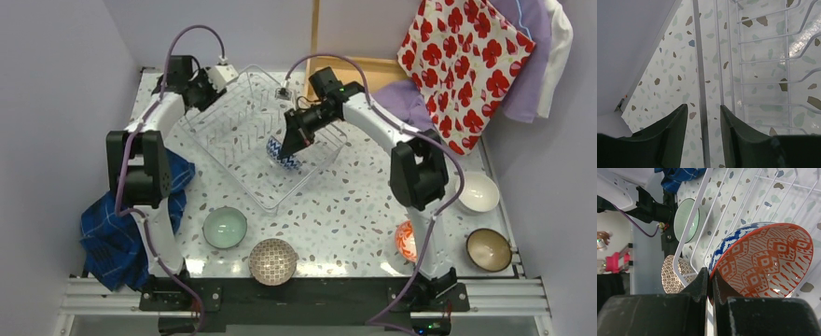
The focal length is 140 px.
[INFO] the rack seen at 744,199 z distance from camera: 29.2 centimeters
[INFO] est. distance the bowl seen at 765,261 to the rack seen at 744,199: 17.4 centimeters
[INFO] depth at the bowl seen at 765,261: 17.1 centimeters
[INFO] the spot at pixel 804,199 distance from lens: 21.3 centimeters
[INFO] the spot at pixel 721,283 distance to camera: 9.7 centimeters
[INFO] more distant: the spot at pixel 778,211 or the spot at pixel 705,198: The spot at pixel 705,198
